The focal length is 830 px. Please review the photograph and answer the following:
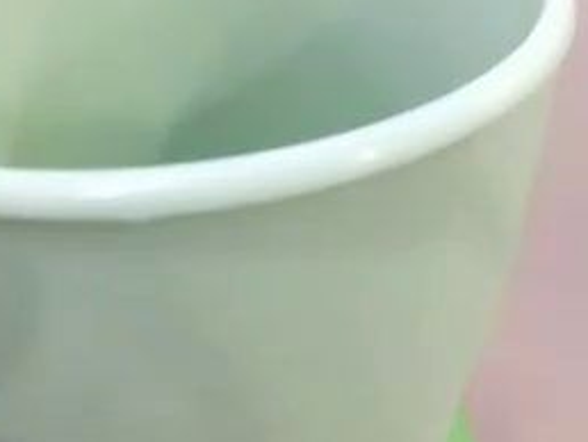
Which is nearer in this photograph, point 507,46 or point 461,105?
point 461,105

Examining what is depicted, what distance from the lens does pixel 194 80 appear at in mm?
123

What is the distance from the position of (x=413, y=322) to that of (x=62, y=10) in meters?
0.07

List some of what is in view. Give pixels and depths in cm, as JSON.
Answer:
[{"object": "cup", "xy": [169, 256], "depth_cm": 5.6}]

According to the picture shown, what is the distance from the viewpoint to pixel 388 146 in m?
0.06

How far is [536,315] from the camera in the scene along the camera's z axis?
0.852 ft

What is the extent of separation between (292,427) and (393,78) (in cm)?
5.6

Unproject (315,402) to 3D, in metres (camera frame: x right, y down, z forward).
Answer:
(0.002, 0.016, 0.070)

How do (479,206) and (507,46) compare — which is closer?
(479,206)

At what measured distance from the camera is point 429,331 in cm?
7.2

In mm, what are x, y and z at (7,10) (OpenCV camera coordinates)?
(-39, -29, 105)

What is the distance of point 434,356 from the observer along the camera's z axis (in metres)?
0.08

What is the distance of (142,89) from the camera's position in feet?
0.40

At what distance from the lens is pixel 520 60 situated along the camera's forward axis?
2.52 inches

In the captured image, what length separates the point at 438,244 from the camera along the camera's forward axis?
6.5 cm

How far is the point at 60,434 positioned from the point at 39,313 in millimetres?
16

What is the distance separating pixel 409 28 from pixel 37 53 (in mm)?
52
